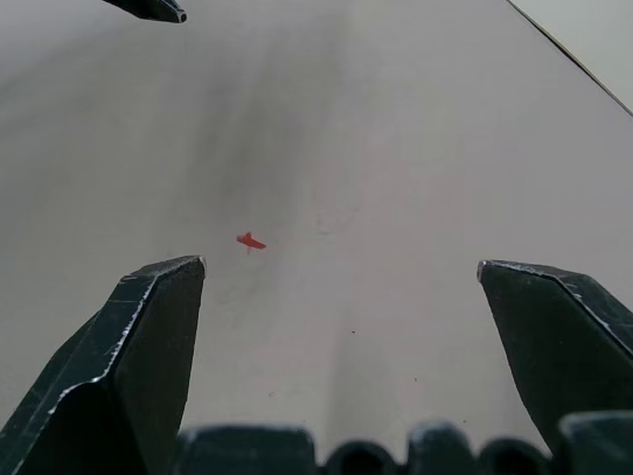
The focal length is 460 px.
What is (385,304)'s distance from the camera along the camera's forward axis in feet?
0.643

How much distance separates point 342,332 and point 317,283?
0.084 feet

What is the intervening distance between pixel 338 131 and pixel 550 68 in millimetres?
131

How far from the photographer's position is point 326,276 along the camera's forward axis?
206 mm

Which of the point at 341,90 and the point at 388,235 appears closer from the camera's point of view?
the point at 388,235

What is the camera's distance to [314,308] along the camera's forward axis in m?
0.199

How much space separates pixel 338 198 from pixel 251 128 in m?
0.068

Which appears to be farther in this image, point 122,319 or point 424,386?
point 424,386

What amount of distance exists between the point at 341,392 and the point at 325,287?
46 mm

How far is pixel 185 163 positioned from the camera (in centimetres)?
24.7

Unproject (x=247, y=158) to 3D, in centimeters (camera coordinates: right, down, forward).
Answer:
(-3.6, -4.2, 24.5)

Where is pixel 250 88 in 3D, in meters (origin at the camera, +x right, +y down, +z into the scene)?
(-0.038, -0.088, 0.272)

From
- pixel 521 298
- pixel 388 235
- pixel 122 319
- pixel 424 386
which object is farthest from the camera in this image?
pixel 388 235

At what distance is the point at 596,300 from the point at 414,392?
0.376ft

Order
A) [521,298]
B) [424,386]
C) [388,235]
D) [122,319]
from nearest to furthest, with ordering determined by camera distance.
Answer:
1. [122,319]
2. [521,298]
3. [424,386]
4. [388,235]

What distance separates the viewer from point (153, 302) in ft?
0.232

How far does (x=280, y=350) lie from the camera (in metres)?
0.190

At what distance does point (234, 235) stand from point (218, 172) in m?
0.041

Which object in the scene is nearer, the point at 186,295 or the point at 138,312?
the point at 138,312

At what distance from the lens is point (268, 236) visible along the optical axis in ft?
0.721

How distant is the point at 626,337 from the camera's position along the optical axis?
6.3 centimetres

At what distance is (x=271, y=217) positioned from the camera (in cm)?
22.5

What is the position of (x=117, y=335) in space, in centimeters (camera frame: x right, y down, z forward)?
(-2.7, 1.3, 6.3)
